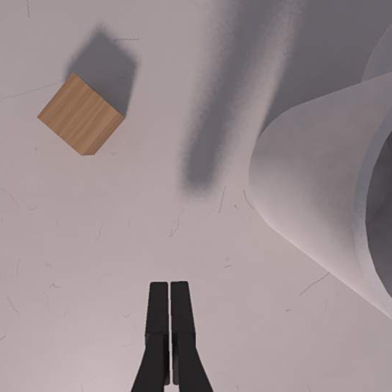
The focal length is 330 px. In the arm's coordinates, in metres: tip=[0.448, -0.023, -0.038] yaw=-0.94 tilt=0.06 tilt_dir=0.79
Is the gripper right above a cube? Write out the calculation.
Cube: at (80, 116)
Going straight down, the gripper lands at: (169, 263)
Error right in the image ~ -0.038 m
Error up in the image ~ 0.079 m
Image right, in the arm's axes = (cos(yaw), sin(yaw)) = (cos(-0.94), sin(-0.94)) = (0.590, -0.808)
Image up, in the arm's axes = (-sin(yaw), cos(yaw)) = (0.808, 0.590)
Move = error right * image right + error up * image up = -0.038 * (0.590, -0.808) + 0.079 * (0.808, 0.590) = (0.041, 0.077) m
Goal = tip + move = (0.448, -0.023) + (0.041, 0.077) = (0.489, 0.054) m
Length of the move = sqrt(0.041**2 + 0.077**2) = 0.087 m
Lined up (within 0.02 m)? 0.087 >= 0.02, so no
